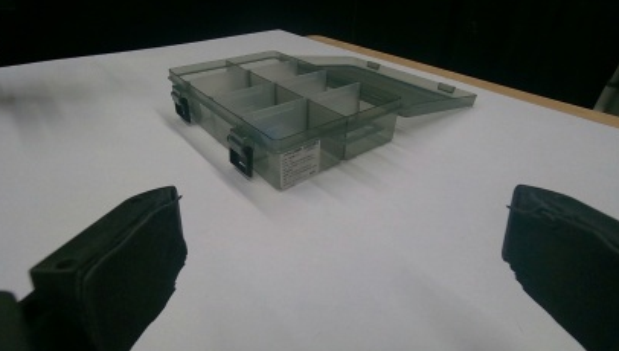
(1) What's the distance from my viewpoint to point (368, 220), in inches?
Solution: 8.5
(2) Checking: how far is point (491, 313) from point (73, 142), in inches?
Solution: 13.4
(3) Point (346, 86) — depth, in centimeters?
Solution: 29.7
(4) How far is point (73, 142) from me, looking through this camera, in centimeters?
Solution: 29.4
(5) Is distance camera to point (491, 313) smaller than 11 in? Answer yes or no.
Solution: Yes.
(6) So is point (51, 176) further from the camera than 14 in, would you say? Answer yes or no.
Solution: No.
